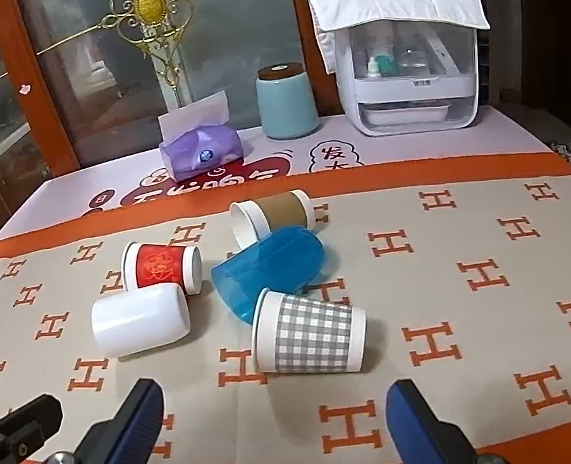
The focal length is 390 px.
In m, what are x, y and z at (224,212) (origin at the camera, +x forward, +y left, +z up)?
(0.556, 0.088, 0.029)

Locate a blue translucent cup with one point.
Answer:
(269, 272)

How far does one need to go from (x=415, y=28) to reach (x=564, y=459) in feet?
2.100

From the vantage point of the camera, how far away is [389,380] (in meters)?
0.299

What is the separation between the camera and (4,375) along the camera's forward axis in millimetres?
363

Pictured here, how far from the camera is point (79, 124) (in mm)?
840

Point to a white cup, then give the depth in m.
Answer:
(141, 320), 0.342 m

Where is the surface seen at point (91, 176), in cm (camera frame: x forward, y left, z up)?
(81.2, 44.5, 14.0)

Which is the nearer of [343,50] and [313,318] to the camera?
[313,318]

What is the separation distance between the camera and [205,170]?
2.219 ft

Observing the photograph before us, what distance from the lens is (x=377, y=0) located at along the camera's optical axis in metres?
0.536

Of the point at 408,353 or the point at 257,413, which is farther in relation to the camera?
the point at 408,353

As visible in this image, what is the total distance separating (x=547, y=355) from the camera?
28.0cm

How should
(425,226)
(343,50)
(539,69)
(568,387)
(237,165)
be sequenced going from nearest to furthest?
(568,387) < (425,226) < (343,50) < (237,165) < (539,69)

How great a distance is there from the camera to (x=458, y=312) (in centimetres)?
34.2

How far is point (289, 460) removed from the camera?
25.5cm

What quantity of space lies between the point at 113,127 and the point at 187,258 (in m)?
0.626

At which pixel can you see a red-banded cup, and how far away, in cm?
[163,267], 39.2 cm

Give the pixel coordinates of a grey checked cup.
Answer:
(308,334)

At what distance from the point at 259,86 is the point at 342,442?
0.624m

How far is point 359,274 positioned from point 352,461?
0.206 meters

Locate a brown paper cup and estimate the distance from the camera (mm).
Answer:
(271, 215), 427 mm
